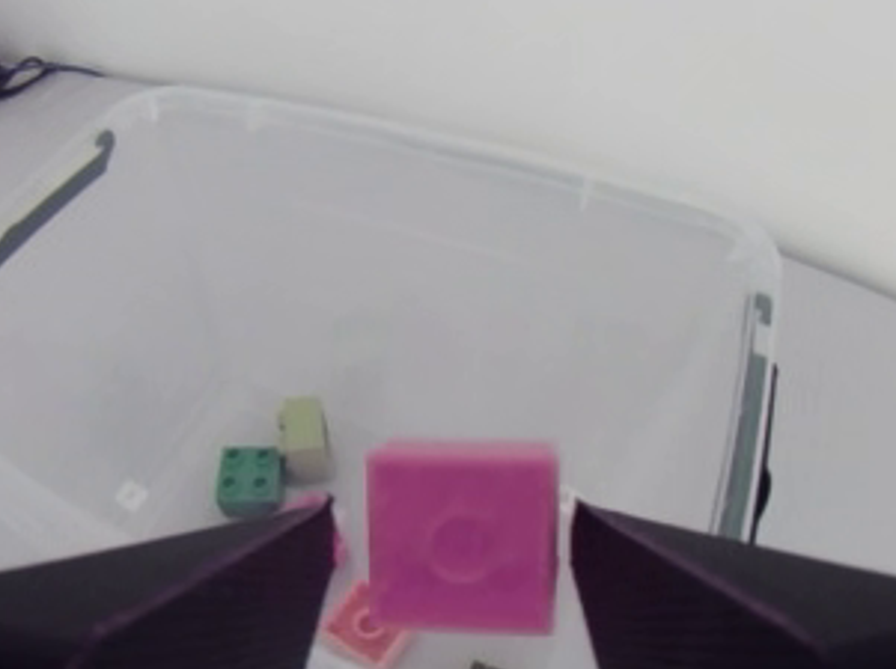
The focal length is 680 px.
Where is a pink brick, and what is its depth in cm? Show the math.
Pixel: (465, 551)
Opposite edges: (367, 538), (558, 538)
Size in the image = 558 - 367 = 191 px
True size ~ 3.5 cm
Distance = focal length * true size / size in the image = 680 * 3.5 / 191 = 12.5 cm
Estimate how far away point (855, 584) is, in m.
0.062
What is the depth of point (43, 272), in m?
0.251
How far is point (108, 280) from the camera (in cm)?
28.6
